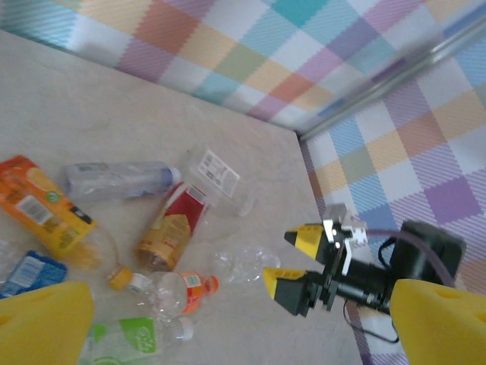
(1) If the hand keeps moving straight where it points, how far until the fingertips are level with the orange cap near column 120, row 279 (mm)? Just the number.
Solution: 222
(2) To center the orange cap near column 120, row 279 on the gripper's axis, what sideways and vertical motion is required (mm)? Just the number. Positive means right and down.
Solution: (-153, 207)
